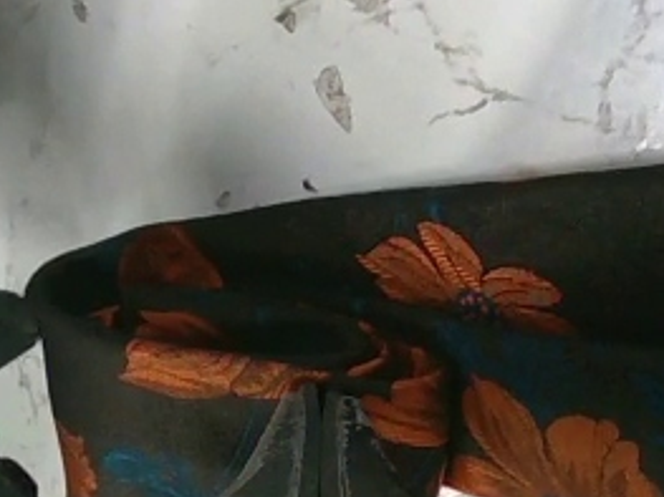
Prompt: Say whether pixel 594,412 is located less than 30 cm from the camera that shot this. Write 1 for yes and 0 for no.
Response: 1

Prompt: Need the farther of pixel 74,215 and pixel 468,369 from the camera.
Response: pixel 74,215

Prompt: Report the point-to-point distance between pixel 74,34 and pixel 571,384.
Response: roughly 13.7 cm

